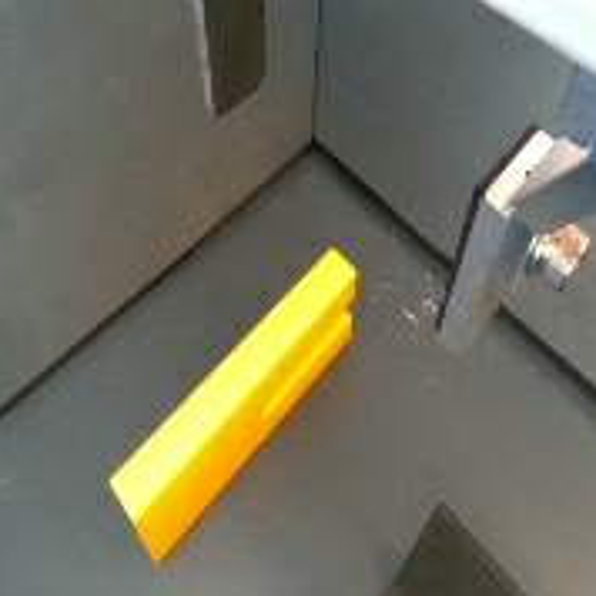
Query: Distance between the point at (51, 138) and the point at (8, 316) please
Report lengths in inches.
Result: roughly 3.3 inches
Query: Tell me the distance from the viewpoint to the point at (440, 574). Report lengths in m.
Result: roughly 0.248 meters
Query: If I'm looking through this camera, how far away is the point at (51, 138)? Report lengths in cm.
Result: roughly 31.2 centimeters
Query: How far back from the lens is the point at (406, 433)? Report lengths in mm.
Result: roughly 306 millimeters
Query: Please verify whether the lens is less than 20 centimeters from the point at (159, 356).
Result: no
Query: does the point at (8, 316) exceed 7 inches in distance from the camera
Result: yes
